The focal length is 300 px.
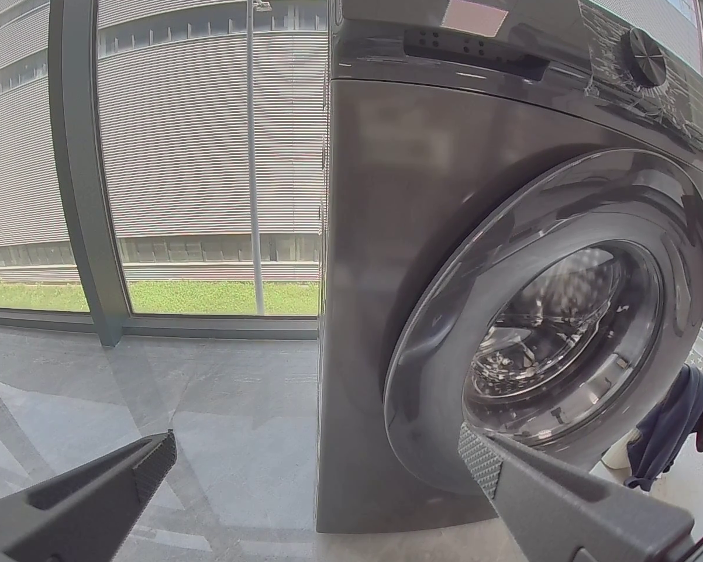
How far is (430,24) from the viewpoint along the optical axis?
0.557 ft

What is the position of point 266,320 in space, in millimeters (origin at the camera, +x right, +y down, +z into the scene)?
(-315, 150, 1107)

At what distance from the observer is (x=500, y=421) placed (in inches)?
16.21

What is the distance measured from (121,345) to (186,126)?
2.704ft

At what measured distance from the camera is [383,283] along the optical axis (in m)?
0.263

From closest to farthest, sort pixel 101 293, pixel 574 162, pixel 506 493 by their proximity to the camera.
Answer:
pixel 506 493 < pixel 574 162 < pixel 101 293

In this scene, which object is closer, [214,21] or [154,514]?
[154,514]

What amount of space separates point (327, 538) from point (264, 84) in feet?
3.799

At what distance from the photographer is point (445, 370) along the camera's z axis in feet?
0.905

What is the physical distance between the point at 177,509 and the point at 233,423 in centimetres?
26.8

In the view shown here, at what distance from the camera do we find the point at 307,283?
1092mm

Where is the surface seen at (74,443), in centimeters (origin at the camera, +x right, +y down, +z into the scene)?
(-70.5, 43.1, 53.2)

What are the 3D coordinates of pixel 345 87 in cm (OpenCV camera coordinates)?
(-0.1, -13.7, 19.4)

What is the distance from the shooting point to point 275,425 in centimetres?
72.7

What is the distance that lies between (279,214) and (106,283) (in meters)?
0.680

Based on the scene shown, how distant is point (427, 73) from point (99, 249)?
1.124 metres

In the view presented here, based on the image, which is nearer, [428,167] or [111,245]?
[428,167]

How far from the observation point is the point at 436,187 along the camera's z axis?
23.2cm

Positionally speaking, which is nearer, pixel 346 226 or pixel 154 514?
pixel 346 226

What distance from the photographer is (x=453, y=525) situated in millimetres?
507

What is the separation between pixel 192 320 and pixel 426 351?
105.7 centimetres

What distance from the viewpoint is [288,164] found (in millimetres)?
908

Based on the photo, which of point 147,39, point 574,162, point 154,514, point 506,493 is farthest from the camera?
point 147,39
